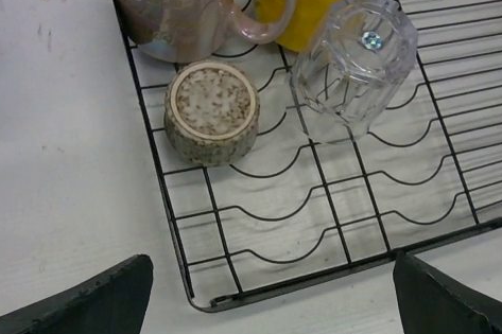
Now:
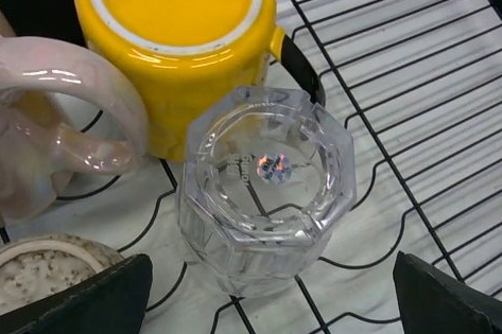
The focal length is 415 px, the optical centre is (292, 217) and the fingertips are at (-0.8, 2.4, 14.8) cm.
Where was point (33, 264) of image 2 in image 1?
[211, 76]
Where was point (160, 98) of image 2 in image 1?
out of view
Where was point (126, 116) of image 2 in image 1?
out of view
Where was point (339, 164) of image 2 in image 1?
[407, 48]
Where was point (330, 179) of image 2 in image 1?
[400, 56]
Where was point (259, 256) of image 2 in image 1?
[355, 85]
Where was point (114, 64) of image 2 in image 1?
out of view
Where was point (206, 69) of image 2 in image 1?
out of view
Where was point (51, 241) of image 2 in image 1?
[224, 64]
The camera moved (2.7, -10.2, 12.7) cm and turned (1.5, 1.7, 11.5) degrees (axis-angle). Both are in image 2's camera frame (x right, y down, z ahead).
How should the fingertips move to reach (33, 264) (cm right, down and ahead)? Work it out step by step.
Same point in image 1: (211, 76)
Lens distortion: small
Without the rotation = (211, 76) rotated by (-1.5, -1.7, -11.5) degrees = (173, 107)
Parallax in y = 107 - 264 = -157 px
Pixels from centre = 107 - 217 = -110 px
Depth = (focal length * move down - pixels from centre * move ahead) / parallax = (415 * (-10.2) - (-110) * 12.7) / (-157) = (-4233 - (-1397)) / (-157) = -2836 / (-157) = 18.1 cm
Right of the camera ≈ -11.5 cm
Down from the camera ≈ 2.1 cm
Offset = (right, down, depth) - fingertips = (-11.5, 2.1, 18.1) - (-0.8, 2.4, 14.8) = (-10.7, -0.3, 3.3) cm
Between the fingers? no
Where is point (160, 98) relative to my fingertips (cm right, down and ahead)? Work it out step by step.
Same point in image 1: out of view, so can't triangulate
Depth ≈ 17.1 cm
Right of the camera = (x - centre x) * depth / focal length = (160 - 292) * 17.1 / 415 = -5.4 cm
Down from the camera = (y - centre y) * depth / focal length = (98 - 217) * 17.1 / 415 = -4.9 cm
Offset = (right, down, depth) - fingertips = (-5.4, -4.9, 17.1) - (-0.8, 2.4, 14.8) = (-4.6, -7.3, 2.3) cm
Between the fingers? no
